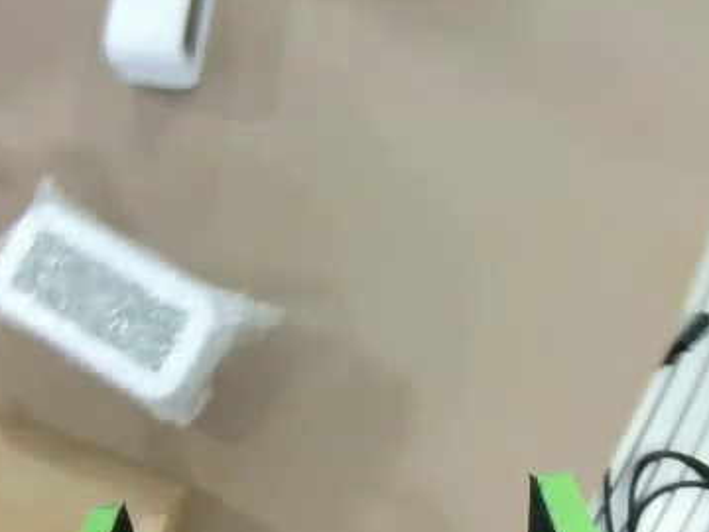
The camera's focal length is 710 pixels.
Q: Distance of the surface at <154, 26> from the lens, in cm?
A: 40.7
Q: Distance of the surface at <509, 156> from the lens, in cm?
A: 48.6
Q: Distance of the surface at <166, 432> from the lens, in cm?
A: 45.3
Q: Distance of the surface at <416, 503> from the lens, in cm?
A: 45.9
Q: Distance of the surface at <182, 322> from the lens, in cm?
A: 40.5
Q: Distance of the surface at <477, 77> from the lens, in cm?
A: 49.1
